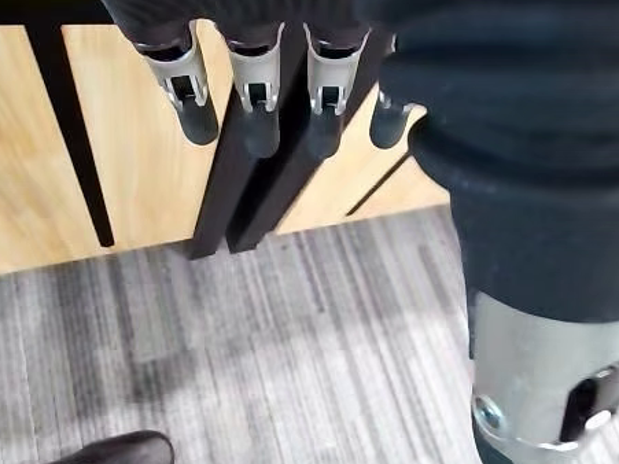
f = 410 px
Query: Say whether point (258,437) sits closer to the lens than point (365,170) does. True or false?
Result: false
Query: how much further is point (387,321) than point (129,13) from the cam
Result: ~662 mm
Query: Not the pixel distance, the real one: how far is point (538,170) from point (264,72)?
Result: ~106 mm
